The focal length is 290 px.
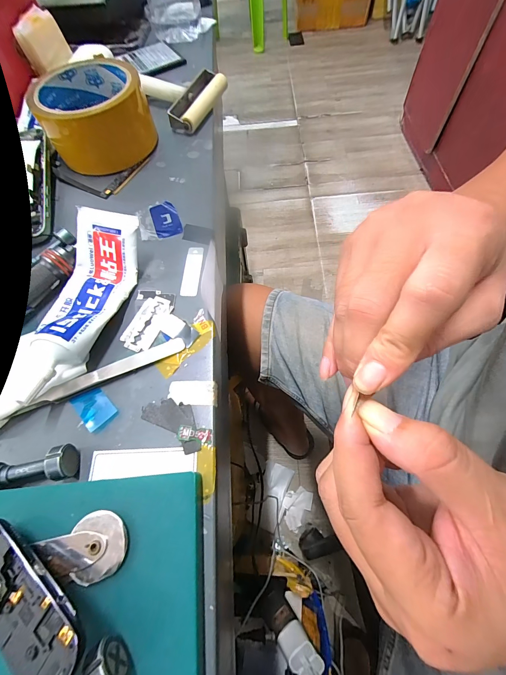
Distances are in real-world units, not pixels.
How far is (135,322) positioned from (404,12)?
2.721 m

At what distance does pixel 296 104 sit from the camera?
1798 millimetres

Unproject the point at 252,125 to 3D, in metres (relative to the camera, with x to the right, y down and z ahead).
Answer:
(-0.003, -1.089, 1.511)

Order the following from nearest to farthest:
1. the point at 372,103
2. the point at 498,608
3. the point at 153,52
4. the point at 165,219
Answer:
1. the point at 498,608
2. the point at 165,219
3. the point at 153,52
4. the point at 372,103

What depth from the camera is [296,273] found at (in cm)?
108.9

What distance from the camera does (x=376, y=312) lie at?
0.452 feet

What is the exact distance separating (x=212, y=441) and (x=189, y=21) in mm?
508

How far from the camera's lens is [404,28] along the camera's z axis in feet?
6.150

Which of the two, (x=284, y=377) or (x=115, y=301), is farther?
(x=284, y=377)

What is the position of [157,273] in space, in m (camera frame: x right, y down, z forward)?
(-0.073, -0.049, 0.225)

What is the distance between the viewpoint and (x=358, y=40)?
2038 millimetres

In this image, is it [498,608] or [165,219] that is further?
[165,219]

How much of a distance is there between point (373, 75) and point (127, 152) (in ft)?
8.277

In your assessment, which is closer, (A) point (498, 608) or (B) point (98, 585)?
(A) point (498, 608)

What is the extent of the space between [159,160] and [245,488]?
0.776m

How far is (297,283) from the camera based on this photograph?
1.074 metres

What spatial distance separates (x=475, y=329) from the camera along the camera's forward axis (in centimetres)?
15.1

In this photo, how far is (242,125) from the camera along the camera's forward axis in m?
1.532

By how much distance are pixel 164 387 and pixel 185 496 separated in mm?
66

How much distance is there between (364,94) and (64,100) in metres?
2.467

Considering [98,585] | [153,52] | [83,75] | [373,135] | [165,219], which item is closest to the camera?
[98,585]

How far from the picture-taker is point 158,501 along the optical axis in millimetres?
143

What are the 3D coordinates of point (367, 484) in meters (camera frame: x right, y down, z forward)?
(0.048, 0.061, 0.123)
